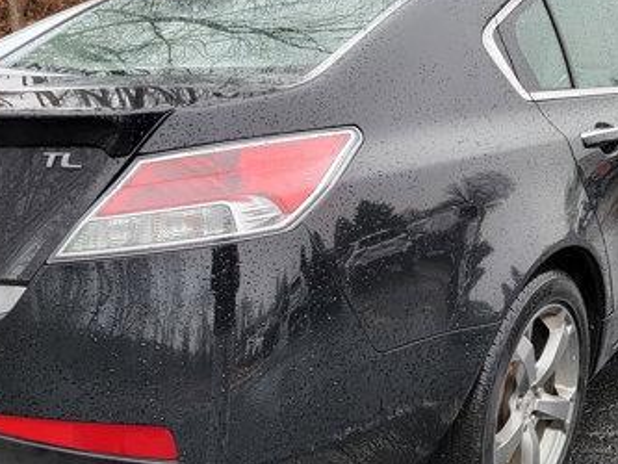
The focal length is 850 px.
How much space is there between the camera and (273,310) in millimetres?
1592

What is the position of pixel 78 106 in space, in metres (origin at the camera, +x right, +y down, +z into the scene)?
(-0.45, -0.24, 1.68)

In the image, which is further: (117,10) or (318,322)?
(117,10)

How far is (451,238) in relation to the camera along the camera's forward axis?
1.93m

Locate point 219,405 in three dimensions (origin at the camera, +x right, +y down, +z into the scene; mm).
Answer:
(-166, 323, 1569)

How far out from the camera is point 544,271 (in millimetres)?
2293

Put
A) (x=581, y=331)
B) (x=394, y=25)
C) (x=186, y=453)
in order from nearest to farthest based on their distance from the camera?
(x=186, y=453) → (x=394, y=25) → (x=581, y=331)

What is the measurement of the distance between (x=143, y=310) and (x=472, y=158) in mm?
895

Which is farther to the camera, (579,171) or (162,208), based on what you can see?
(579,171)

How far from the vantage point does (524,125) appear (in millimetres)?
2246

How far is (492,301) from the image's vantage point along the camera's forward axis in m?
2.03

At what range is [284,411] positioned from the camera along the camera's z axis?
5.35 feet

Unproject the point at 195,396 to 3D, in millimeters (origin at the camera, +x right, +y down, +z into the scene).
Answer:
(-209, 304, 1560)

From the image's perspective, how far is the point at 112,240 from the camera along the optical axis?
1583 millimetres

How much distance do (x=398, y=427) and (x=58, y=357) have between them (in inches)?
29.4

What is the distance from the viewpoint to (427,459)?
207cm

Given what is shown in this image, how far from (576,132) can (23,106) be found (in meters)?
1.50

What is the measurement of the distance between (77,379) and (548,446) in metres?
1.47

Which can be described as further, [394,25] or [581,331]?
[581,331]

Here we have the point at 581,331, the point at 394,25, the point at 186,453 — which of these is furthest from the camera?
the point at 581,331

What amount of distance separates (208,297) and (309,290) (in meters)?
0.21

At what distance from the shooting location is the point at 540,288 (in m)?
2.22

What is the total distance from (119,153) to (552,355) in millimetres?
1417
